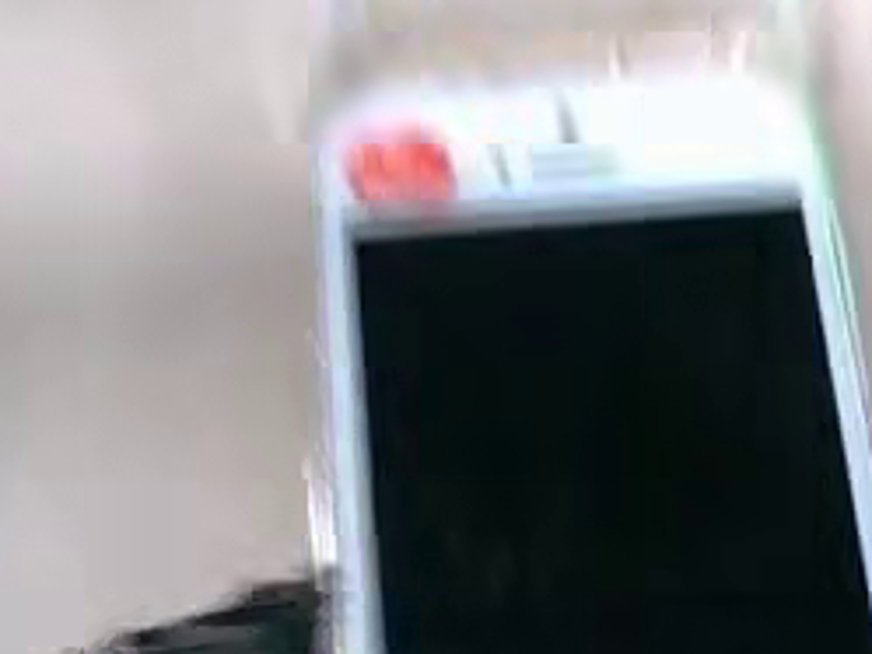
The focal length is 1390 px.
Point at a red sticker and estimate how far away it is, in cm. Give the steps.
Location: (400, 166)
Endpoints: (344, 167), (453, 167)
Size in pixels = 453 − 344 = 109 px
True size ≈ 1.1 cm
Depth = focal length × true size ÷ size in pixels = 1390 × 1.1 ÷ 109 = 14.0 cm
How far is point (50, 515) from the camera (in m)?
0.140
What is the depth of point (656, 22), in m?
0.156
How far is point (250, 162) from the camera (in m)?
0.149
